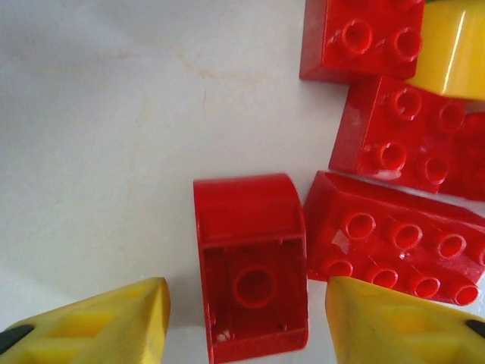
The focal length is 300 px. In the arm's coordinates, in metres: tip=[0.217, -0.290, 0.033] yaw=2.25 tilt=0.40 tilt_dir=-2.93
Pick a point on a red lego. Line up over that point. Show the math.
Red lego: pixel (250, 220)
Where the gripper would land: (247, 292)
Error right in the picture ≈ 0.000 m
Error up in the picture ≈ 0.024 m
Picture right, in the arm's axes = (cos(yaw), sin(yaw)) = (cos(2.25), sin(2.25)) = (-0.628, 0.778)
Picture up, in the arm's axes = (-sin(yaw), cos(yaw)) = (-0.778, -0.628)
Move = error right · picture right + error up · picture up = 0.000 · (-0.628, 0.778) + 0.024 · (-0.778, -0.628) = (-0.019, -0.015) m
Target = tip + move = (0.217, -0.290) + (-0.019, -0.015) = (0.198, -0.305) m
Length of the move = √((-0.019)² + (-0.015)²) = 0.024 m
Lined up before moving (within 0.02 m)? 0.024 ≥ 0.02, so no
